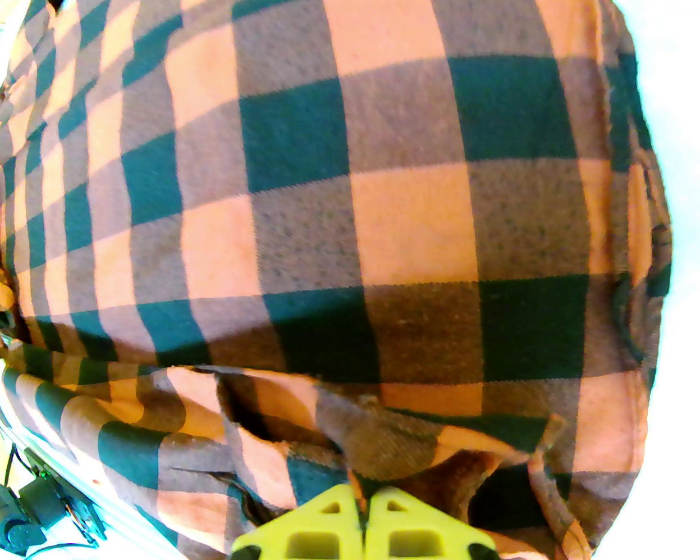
In this picture, how far from the camera is point (155, 498)? Roughly is fine. Don't use digits. Fourteen centimetres.
Between point (216, 442) and point (472, 532), what's closest to the camera? Point (472, 532).
Would you say point (392, 277) sits under 6.1 centimetres away from the camera? No.
What depth would a depth sensor at the camera report for point (339, 413)? Roughly is fine. Don't use digits. Twelve centimetres.
Where along the depth axis is point (184, 519), counting from the camera? Roughly is fine. Don't use digits. Thirteen centimetres.
Please report the distance between the lens and point (348, 214). Roughly is fine. Don't use digits. Thirteen centimetres.
